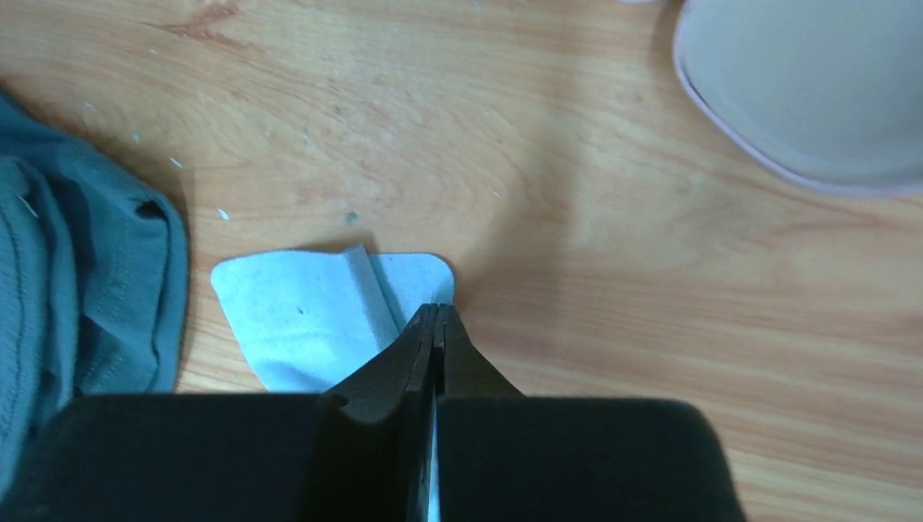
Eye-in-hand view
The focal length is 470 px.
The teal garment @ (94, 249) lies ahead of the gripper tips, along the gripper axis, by 0.023 m.
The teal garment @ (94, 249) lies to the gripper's left.
